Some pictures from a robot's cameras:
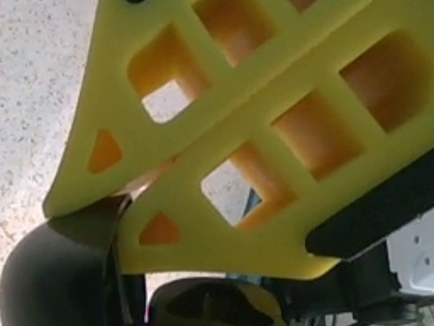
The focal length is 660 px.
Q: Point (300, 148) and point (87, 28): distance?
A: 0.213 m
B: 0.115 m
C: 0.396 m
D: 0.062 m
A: C
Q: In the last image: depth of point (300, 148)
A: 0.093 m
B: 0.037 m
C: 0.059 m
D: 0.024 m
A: A
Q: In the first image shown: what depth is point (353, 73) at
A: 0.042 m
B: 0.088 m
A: B
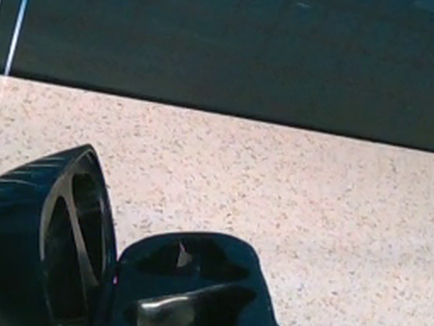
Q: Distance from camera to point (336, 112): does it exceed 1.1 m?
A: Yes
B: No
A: B
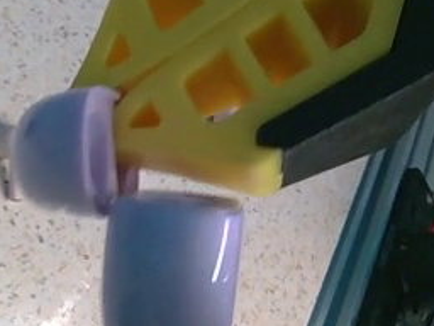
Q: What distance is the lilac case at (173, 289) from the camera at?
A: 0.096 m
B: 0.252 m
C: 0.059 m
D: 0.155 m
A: A
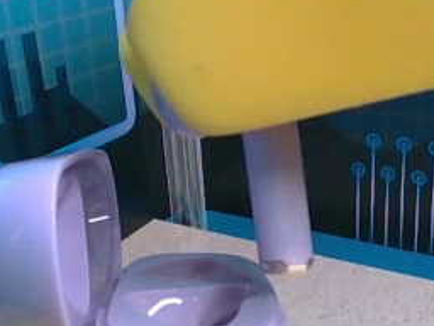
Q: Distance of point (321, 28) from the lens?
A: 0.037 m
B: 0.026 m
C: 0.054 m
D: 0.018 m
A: C
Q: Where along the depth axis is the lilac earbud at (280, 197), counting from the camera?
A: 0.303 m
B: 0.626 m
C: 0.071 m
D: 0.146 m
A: C
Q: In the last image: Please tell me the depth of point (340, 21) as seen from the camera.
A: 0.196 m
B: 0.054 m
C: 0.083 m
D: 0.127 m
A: B
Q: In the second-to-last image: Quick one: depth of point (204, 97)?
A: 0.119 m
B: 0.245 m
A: A
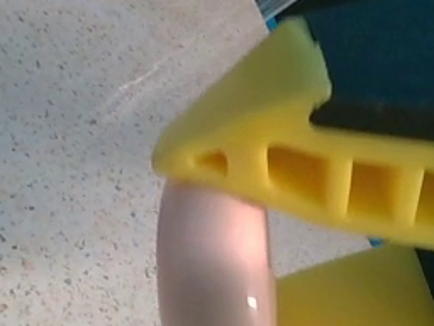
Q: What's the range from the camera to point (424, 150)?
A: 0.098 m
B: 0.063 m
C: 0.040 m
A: A
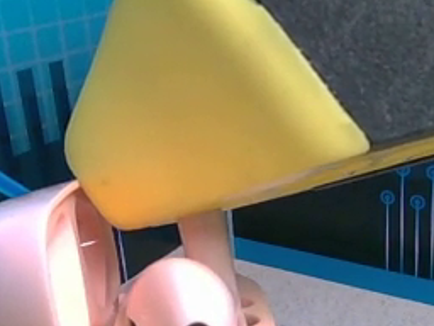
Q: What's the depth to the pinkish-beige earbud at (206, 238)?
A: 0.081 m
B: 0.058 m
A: A
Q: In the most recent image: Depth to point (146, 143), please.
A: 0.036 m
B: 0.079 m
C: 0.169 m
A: B
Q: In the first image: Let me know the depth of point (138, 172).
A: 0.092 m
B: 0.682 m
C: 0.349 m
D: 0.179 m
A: A
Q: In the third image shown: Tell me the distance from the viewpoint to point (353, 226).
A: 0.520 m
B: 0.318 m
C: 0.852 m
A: A
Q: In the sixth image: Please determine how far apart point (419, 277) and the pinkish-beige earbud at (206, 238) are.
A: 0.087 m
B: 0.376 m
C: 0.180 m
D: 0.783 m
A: D
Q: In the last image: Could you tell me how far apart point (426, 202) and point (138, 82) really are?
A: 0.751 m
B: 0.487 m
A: A
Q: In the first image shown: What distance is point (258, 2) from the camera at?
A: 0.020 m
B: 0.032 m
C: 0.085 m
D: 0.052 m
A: C
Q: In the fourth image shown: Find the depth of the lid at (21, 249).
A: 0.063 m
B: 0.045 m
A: A
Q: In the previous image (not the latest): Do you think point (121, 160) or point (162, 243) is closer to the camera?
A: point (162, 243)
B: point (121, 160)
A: A
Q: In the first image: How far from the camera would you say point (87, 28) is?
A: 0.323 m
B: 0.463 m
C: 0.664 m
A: B
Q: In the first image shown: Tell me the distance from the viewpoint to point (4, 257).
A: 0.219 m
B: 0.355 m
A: B
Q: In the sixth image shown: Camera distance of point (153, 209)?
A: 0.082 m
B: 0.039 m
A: A
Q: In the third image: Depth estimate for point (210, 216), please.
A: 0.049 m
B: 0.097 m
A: B
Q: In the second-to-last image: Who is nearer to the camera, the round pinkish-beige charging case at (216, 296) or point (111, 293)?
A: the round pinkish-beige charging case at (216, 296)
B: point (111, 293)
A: A
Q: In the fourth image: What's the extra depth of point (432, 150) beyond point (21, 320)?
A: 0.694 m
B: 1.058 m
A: A
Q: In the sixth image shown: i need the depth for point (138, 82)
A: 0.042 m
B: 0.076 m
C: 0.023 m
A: B
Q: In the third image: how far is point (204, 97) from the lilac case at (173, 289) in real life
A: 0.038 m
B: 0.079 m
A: A
